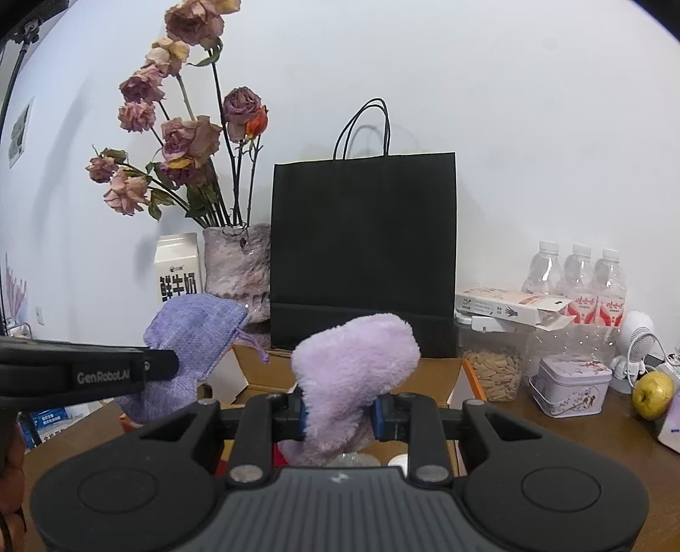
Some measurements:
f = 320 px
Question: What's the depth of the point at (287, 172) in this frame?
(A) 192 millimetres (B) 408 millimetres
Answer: (B) 408 millimetres

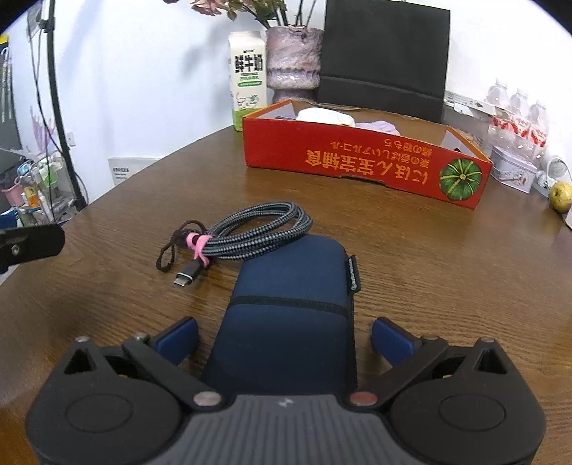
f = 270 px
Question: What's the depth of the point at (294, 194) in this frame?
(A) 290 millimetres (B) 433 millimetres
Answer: (A) 290 millimetres

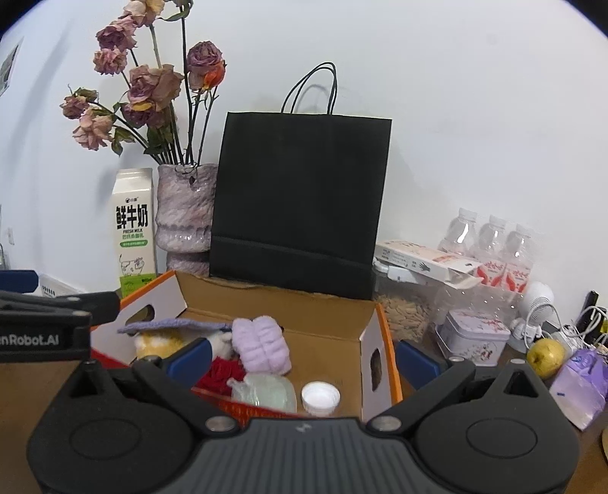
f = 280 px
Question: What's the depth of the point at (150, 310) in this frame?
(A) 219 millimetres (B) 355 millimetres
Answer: (B) 355 millimetres

